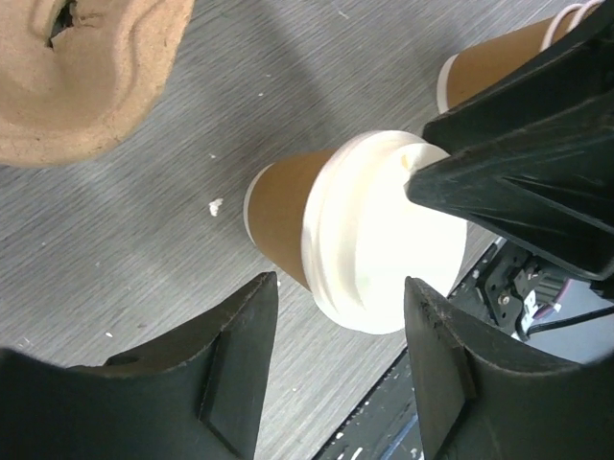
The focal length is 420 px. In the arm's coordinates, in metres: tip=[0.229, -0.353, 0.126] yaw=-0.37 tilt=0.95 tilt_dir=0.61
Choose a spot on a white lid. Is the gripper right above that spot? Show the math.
White lid: pixel (378, 240)
Where the gripper would land: (325, 277)
Offset right in the image: about 0.019 m
Offset up in the image: about 0.014 m
Image right, in the arm's axes = (cos(yaw), sin(yaw)) = (cos(-0.37), sin(-0.37)) = (0.932, -0.362)
Image up, in the arm's axes = (-sin(yaw), cos(yaw)) = (0.362, 0.932)
Move = offset right * image right + offset up * image up = 0.019 * (0.932, -0.362) + 0.014 * (0.362, 0.932) = (0.023, 0.006) m
New position = tip + move = (0.229, -0.353) + (0.023, 0.006) = (0.252, -0.347) m
Distance to move = sqrt(0.023^2 + 0.006^2) = 0.024 m
Lined up (within 0.02 m)? 0.024 >= 0.02, so no
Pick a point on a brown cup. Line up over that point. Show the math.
Brown cup: pixel (279, 191)
Where the gripper would land: (325, 277)
Offset right in the image: about 0.009 m (measured parallel to the ground, though from here the point appears left of the landing spot)
Offset up in the image: about 0.031 m
Image right, in the arm's axes = (cos(yaw), sin(yaw)) = (cos(-0.37), sin(-0.37)) = (0.932, -0.362)
Image up, in the arm's axes = (-sin(yaw), cos(yaw)) = (0.362, 0.932)
Move = offset right * image right + offset up * image up = 0.009 * (0.932, -0.362) + 0.031 * (0.362, 0.932) = (0.020, 0.026) m
New position = tip + move = (0.229, -0.353) + (0.020, 0.026) = (0.249, -0.327) m
Distance to move = sqrt(0.020^2 + 0.026^2) = 0.033 m
Lined up already (within 0.02 m)? 0.033 >= 0.02, so no
